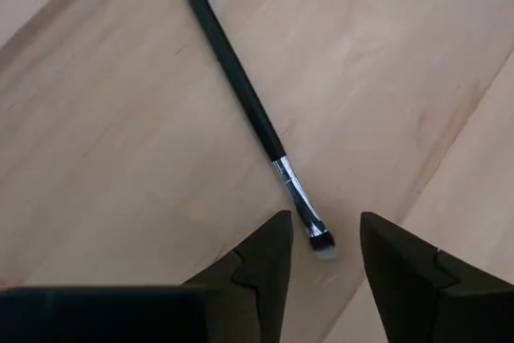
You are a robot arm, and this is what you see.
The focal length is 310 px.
Q1. Fingertips to the thin dark-handled brush located at (320,236), what's the distance, in millimetres? Leave out the unit.
A1. 4

